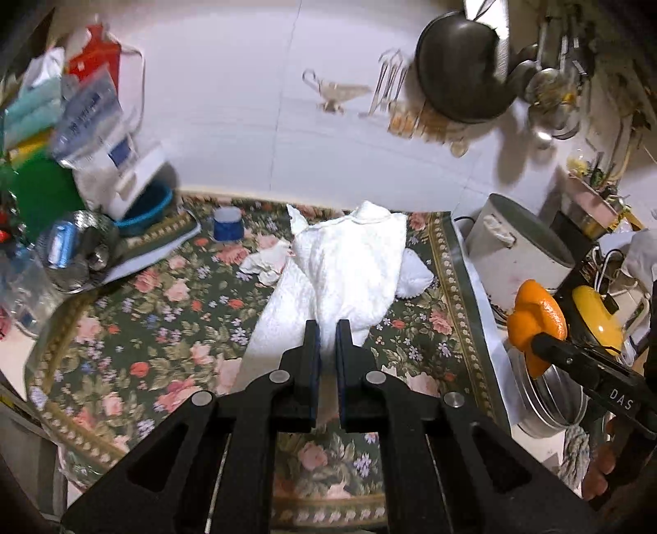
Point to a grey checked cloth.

not in view

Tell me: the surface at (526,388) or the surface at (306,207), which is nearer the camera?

the surface at (526,388)

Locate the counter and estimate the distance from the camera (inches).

(122,328), 10.5 in

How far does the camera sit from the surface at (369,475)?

8.3 in

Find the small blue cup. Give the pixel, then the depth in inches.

(227,224), 17.0 in

